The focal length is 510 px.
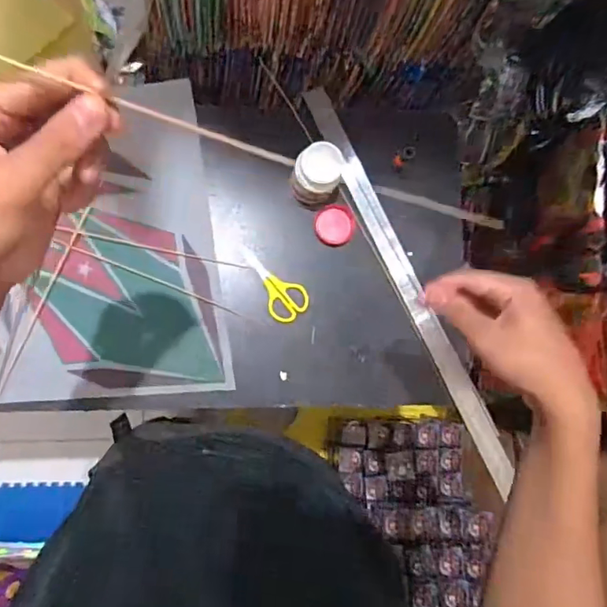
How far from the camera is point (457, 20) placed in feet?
2.21

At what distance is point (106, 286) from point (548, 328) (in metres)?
0.49

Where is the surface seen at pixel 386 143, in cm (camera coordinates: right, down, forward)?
(13.7, -27.1, 88.1)

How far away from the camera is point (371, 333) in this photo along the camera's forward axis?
683mm

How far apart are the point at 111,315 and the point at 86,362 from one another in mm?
66

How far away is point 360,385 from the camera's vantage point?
0.68 meters

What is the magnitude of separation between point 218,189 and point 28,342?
0.31 m

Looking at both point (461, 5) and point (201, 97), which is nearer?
point (461, 5)

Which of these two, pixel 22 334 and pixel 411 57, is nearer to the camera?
pixel 22 334

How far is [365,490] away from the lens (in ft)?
4.12

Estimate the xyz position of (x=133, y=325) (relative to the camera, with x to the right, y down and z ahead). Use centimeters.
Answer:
(-21.9, 2.8, 64.0)

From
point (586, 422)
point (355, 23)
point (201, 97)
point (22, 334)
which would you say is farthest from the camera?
point (201, 97)

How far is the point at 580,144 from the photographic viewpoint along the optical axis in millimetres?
759

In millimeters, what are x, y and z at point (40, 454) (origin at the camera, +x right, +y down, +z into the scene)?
(-693, 397, 1297)

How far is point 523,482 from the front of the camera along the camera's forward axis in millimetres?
407

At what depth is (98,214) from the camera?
639 mm

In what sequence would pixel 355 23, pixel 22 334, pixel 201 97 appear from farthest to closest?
pixel 201 97, pixel 355 23, pixel 22 334

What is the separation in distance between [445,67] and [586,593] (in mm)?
663

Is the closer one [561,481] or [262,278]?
[561,481]

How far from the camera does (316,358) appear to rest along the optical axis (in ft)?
2.21

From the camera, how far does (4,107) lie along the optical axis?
9.92 inches

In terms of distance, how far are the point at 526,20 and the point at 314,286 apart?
0.44 m

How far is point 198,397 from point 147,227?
22.9 centimetres
